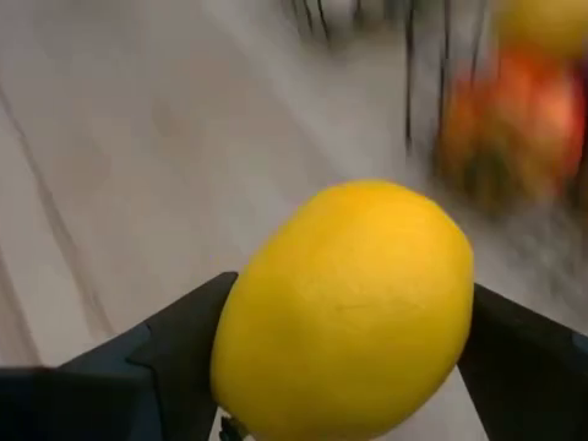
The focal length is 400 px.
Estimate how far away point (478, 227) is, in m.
0.25
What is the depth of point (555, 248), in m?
0.24
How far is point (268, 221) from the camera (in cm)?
26.5
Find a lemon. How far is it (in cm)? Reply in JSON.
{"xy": [344, 325], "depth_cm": 6.9}
